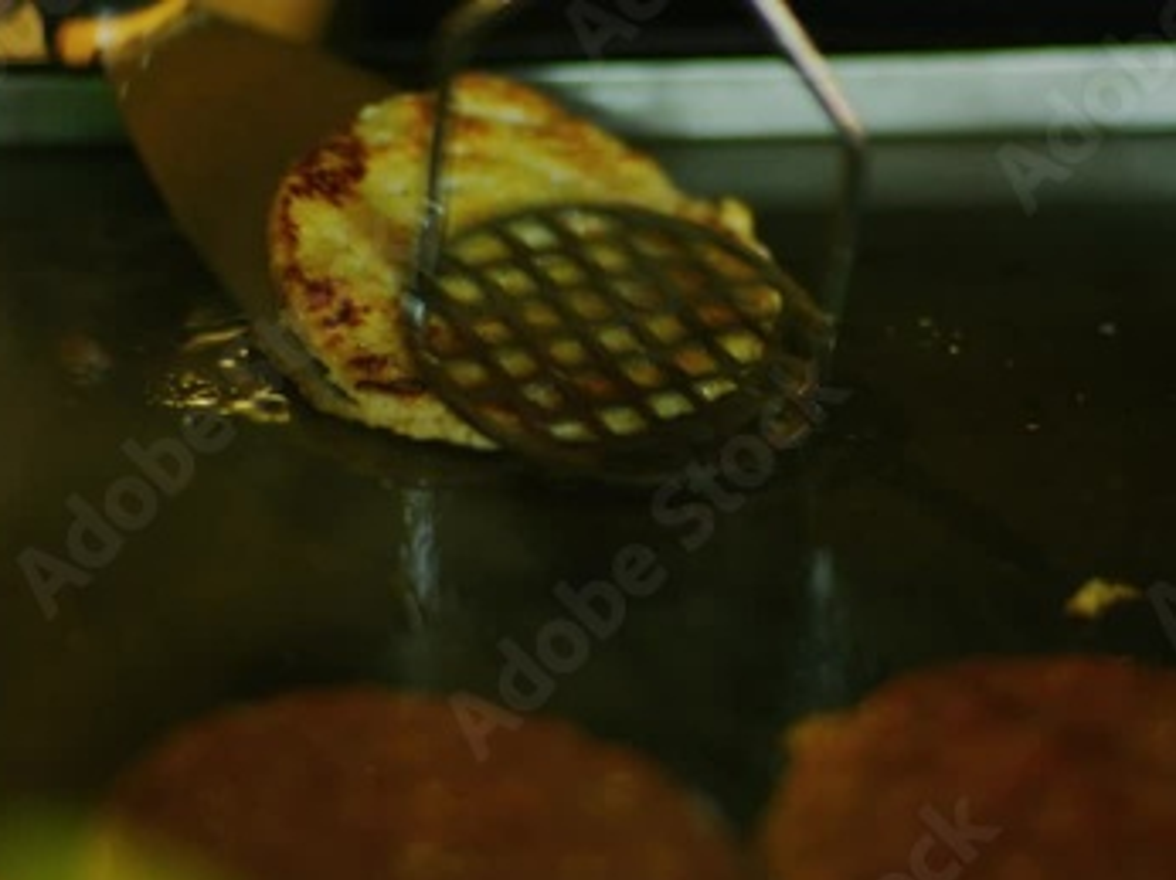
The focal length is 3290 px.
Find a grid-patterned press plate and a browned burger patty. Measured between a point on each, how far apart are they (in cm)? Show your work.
Grid-patterned press plate: at (613, 338), depth: about 74.5 cm
Browned burger patty: at (385, 208), depth: about 77.8 cm
Offset across the image: about 6.3 cm
Depth offset = 77.8 - 74.5 = 3.3 cm
Total distance = sqrt(offset across the image^2 + depth offset^2) = sqrt(6.3^2 + 3.3^2) = 7.1 cm
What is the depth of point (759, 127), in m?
0.845
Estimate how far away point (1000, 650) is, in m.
0.691
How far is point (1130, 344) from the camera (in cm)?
78.2
